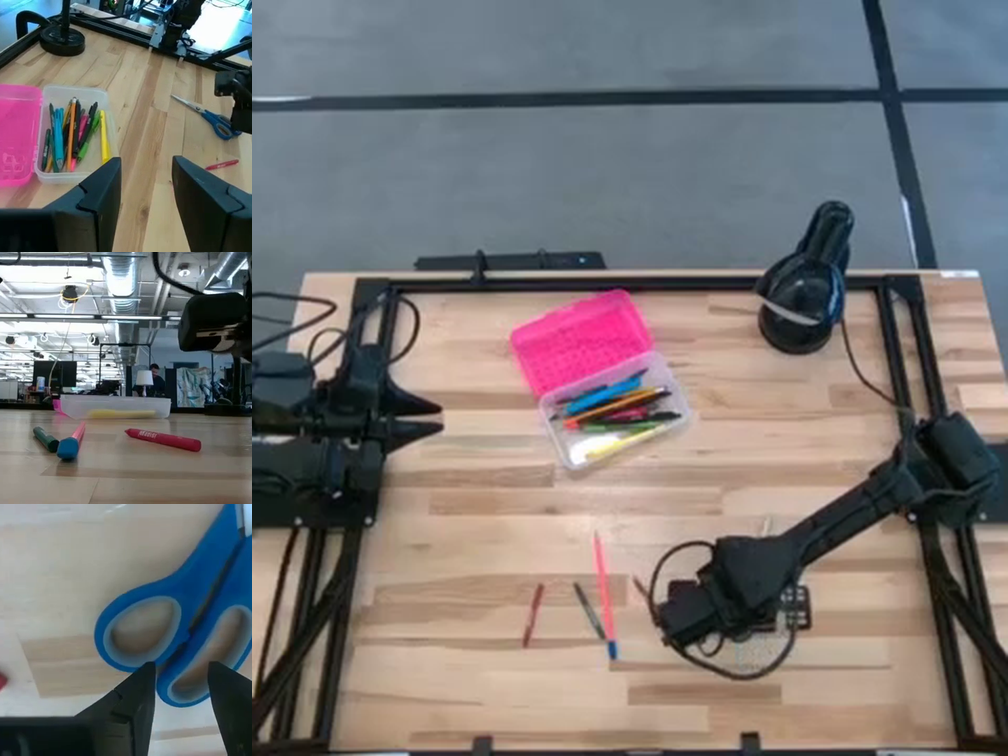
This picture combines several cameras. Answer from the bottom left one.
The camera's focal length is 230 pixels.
<question>How far apart are the fingertips and the scissors at <185, 630> (centimetres)? Roughly is fine.</question>
<answer>2 cm.</answer>
